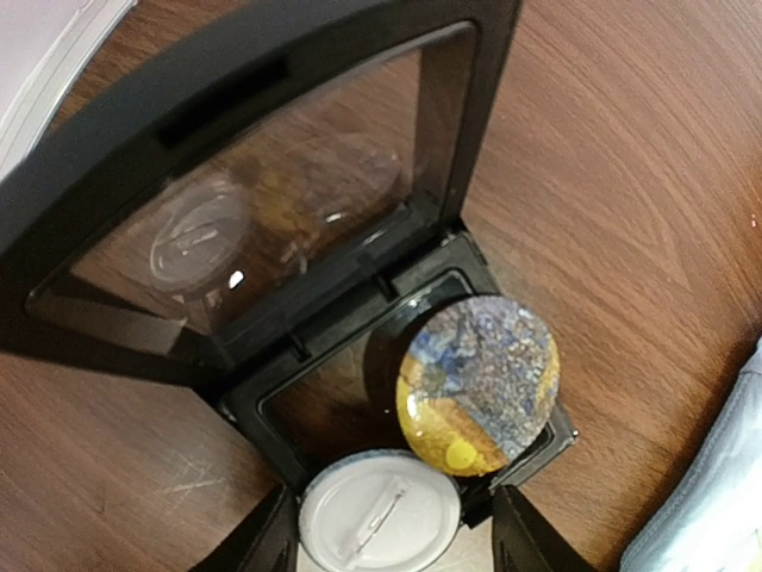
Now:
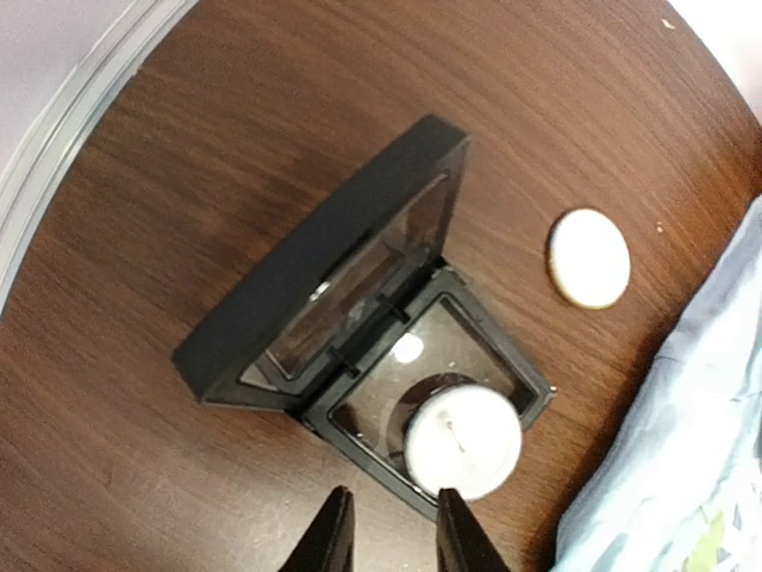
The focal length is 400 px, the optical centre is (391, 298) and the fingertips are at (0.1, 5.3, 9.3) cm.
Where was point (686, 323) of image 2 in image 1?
out of view
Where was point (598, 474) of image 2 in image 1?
[671, 504]
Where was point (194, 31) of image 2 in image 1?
out of view
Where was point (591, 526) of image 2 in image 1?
[661, 562]
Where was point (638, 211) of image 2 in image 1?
[735, 200]
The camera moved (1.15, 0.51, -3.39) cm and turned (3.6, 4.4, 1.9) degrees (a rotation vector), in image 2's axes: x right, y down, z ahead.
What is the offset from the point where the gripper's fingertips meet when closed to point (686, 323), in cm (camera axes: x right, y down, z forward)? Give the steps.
Same point in image 1: out of view, so can't triangulate
Estimated depth ≈ 16.9 cm
Right of the camera ≈ 15.3 cm
Down from the camera ≈ 1.3 cm
From the fingertips = (right, down, depth) − fingertips = (15.3, 1.3, 16.9) − (0.1, 5.3, 9.3) = (15.2, -4.0, 7.6) cm
Between the fingers? no
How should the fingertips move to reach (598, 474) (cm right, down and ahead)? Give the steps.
Same point in image 1: (671, 504)
Lens distortion: too large to triangulate
Estimated depth ≈ 15.8 cm
Right of the camera ≈ 9.7 cm
Down from the camera ≈ 8.3 cm
From the fingertips = (right, down, depth) − fingertips = (9.7, 8.3, 15.8) − (0.1, 5.3, 9.3) = (9.6, 3.0, 6.5) cm
Between the fingers? no
